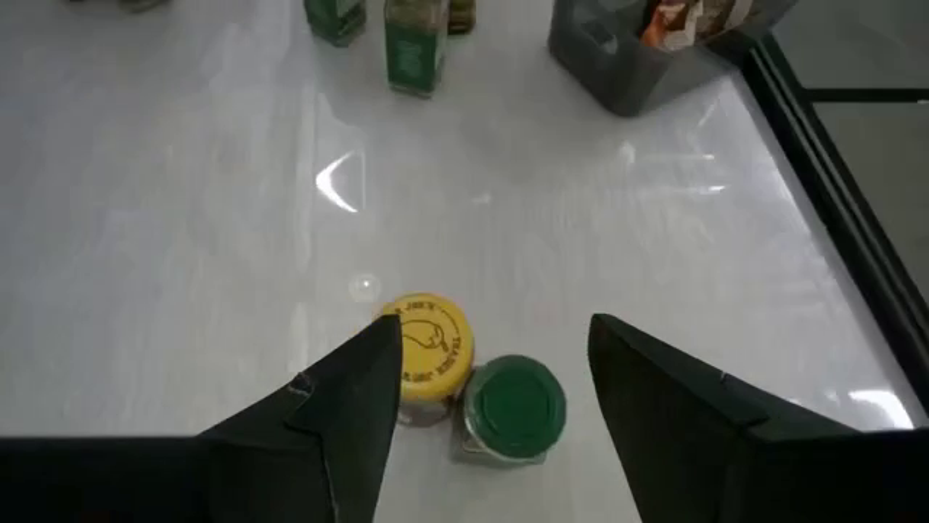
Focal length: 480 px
<question>If the green-lidded jar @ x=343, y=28 rolls and bumps the green lid @ x=514, y=394, does the green lid @ x=514, y=394 get pushed left or right as the camera sees it?
a) right
b) left</question>
<answer>a</answer>
<question>Rotating the picture 90 degrees counterclockwise, which would sit farther left, the green lid @ x=514, y=394 or the green-lidded jar?
a) the green lid
b) the green-lidded jar</question>
<answer>b</answer>
<question>If the picture were rotated 90 degrees to the left, would the green lid @ x=514, y=394 sit above or below the green-lidded jar?
a) below
b) above</question>
<answer>b</answer>
<question>Comparing closeness to the camera, which of these claims is accurate: the green lid @ x=514, y=394 is nearer or the green-lidded jar is nearer?
a) the green-lidded jar is nearer
b) the green lid is nearer</question>
<answer>b</answer>
